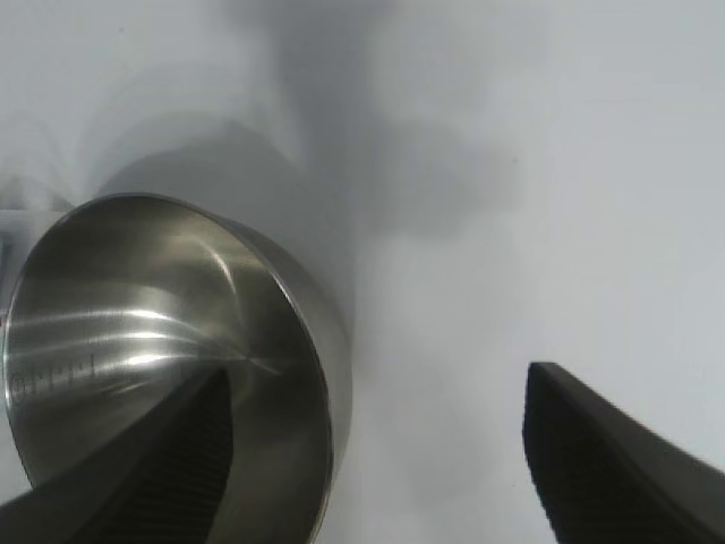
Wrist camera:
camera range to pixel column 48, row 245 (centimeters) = 26.3
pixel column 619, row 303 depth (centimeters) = 26.3
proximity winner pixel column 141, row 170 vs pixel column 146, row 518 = pixel column 146, row 518
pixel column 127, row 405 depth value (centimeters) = 32.2
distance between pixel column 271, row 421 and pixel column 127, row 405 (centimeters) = 8.0
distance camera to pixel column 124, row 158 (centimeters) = 34.7
